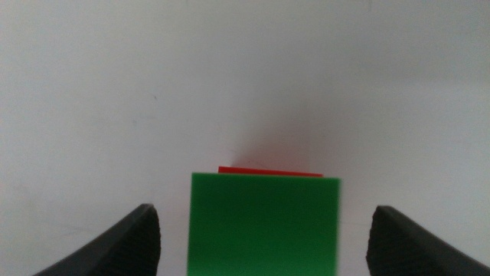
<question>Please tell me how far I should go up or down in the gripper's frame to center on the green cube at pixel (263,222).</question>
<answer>0.4 centimeters up</answer>
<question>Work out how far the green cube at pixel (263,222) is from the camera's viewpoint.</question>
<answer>11.8 centimeters</answer>
